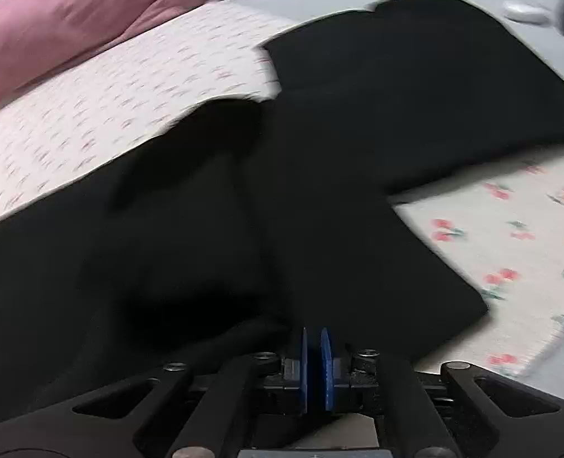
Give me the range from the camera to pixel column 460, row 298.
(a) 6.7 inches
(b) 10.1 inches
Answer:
a
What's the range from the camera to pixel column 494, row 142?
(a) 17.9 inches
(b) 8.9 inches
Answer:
b
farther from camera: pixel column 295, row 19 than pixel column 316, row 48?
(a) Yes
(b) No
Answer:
a
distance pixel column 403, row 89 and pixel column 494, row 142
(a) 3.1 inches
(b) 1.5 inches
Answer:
a
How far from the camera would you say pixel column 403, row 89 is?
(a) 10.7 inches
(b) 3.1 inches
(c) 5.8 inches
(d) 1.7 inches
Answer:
a
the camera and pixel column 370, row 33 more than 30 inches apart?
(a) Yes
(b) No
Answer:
b
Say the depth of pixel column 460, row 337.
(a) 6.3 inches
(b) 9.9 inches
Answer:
a
